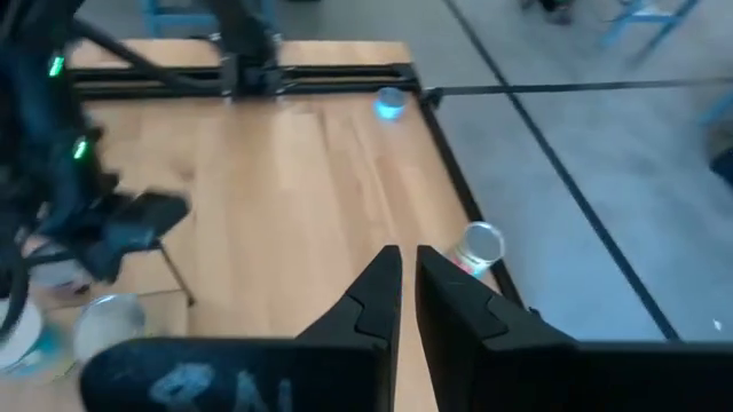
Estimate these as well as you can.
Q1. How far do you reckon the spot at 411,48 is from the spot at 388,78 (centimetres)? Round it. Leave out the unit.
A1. 183

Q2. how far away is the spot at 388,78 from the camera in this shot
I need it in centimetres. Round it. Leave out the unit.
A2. 88

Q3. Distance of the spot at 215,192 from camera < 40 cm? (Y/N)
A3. N

